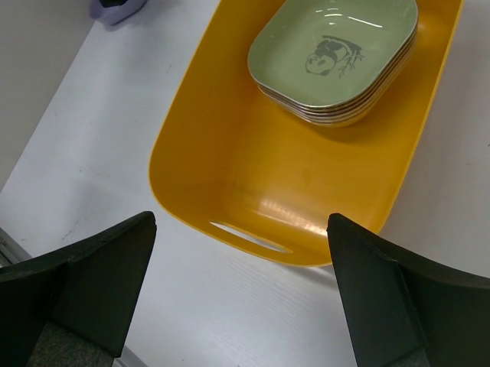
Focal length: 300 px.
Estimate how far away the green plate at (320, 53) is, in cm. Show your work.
Physical size ≈ 14.6 cm
Opposite edges: (249, 53), (396, 53)
Size in pixels = 396 − 249 = 147 px
Distance = focal length × physical size ÷ size in pixels = 300 × 14.6 ÷ 147 = 29.8 cm
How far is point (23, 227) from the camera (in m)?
0.528
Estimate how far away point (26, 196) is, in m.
0.555
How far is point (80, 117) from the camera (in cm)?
55.9
